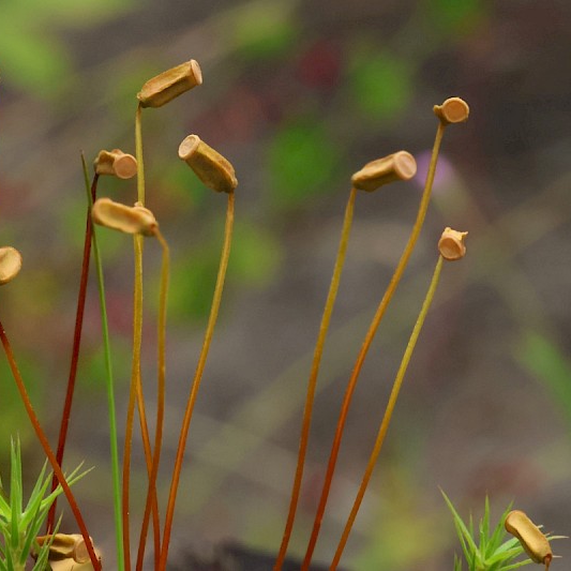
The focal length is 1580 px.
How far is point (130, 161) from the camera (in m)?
0.103
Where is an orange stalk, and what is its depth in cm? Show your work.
Pixel: (366, 347)
Endpoints: (302, 566), (444, 125)
Span in pixels = √((444 - 302)² + (566 - 125)²) = 463 px
Actual span ≈ 3.0 cm
Depth = focal length · actual span / span in pixels = 1580 · 3.0 / 463 = 10.2 cm
